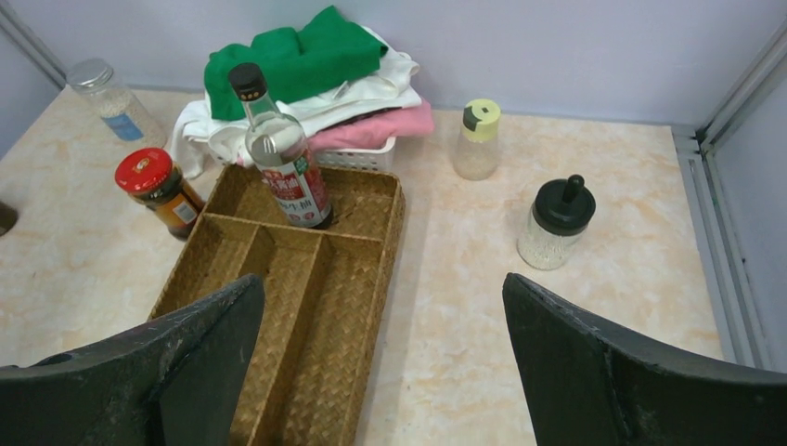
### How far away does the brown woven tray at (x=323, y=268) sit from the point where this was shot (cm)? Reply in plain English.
Looking through the camera, the brown woven tray at (x=323, y=268) is about 51.1 cm away.

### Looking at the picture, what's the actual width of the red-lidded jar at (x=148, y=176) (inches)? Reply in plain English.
Width-wise, the red-lidded jar at (x=148, y=176) comes in at 2.3 in.

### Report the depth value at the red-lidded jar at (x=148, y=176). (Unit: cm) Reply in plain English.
The distance between the lens and the red-lidded jar at (x=148, y=176) is 46.5 cm.

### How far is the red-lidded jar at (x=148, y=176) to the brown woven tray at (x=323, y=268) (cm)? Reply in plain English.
The straight-line distance between the red-lidded jar at (x=148, y=176) and the brown woven tray at (x=323, y=268) is 23.1 cm.

